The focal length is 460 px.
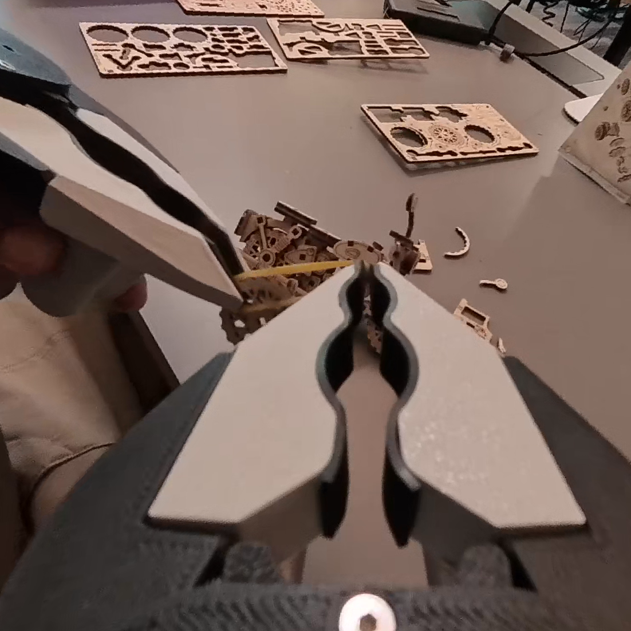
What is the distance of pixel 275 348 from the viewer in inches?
3.85

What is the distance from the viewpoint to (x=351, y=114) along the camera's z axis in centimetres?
42.7

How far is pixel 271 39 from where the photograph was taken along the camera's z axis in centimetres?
49.7

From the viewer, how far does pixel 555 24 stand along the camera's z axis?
2111mm

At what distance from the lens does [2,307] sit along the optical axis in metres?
0.349

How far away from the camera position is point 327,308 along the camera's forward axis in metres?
0.109

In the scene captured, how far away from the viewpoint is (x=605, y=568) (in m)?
0.055

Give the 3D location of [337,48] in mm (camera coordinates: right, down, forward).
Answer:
(30, -298, 507)

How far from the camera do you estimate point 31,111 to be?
0.536 ft

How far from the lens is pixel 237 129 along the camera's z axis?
384 mm

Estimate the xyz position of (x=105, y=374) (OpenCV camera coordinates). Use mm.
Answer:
(-134, 38, 327)
